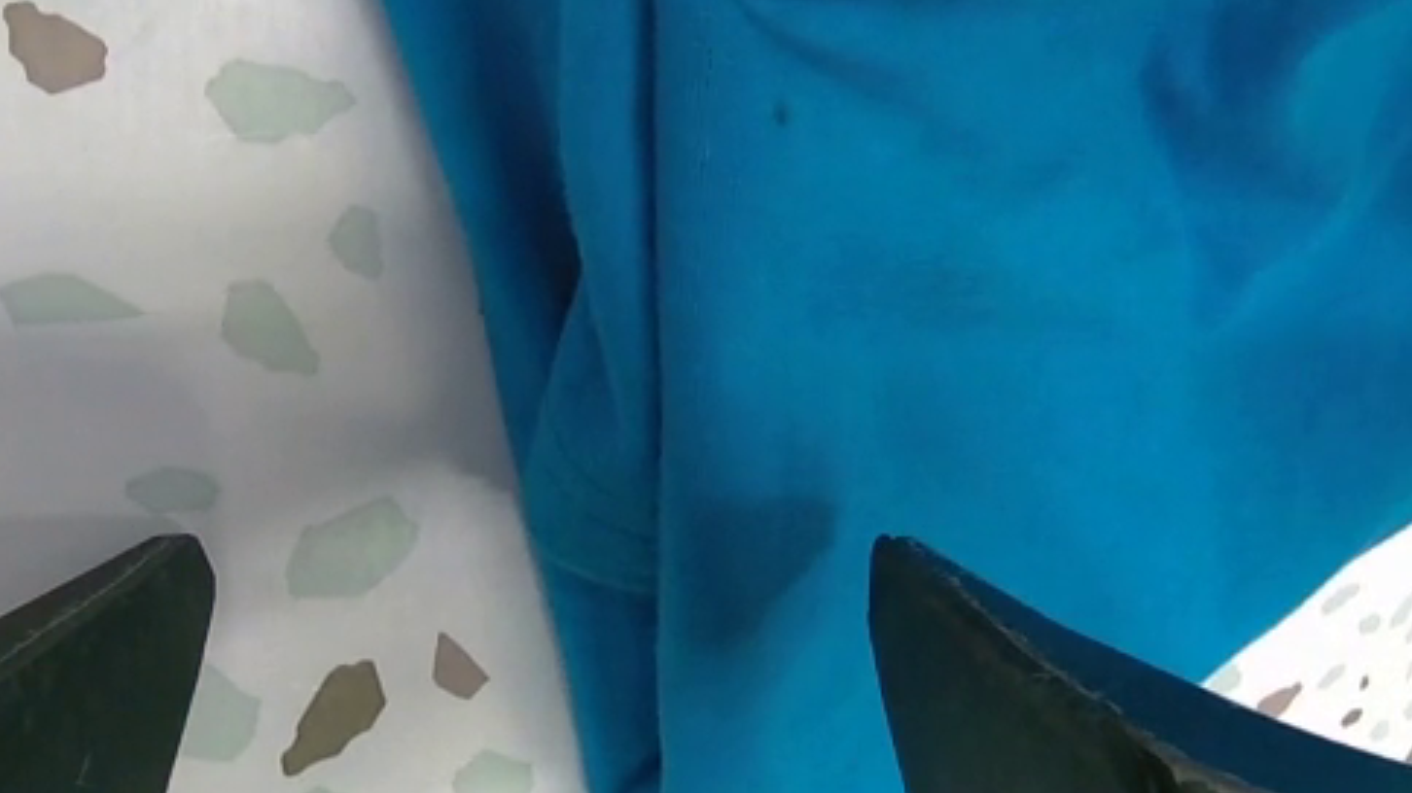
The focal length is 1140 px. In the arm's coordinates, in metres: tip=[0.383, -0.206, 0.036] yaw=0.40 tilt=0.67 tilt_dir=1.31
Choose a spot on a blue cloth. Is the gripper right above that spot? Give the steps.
Blue cloth: at (964, 71)
Going straight down, the gripper lands at: (470, 490)
Offset right in the picture ~ 0.052 m
Offset up in the picture ~ 0.062 m
Picture right, in the arm's axes = (cos(yaw), sin(yaw)) = (cos(0.40), sin(0.40)) = (0.921, 0.389)
Picture up, in the arm's axes = (-sin(yaw), cos(yaw)) = (-0.389, 0.921)
Move = offset right * picture right + offset up * picture up = 0.052 * (0.921, 0.389) + 0.062 * (-0.389, 0.921) = (0.024, 0.077) m
Target = tip + move = (0.383, -0.206) + (0.024, 0.077) = (0.407, -0.129) m
Length of the move = sqrt(0.024**2 + 0.077**2) = 0.081 m
Lined up (within 0.02 m)? 0.081 >= 0.02, so no
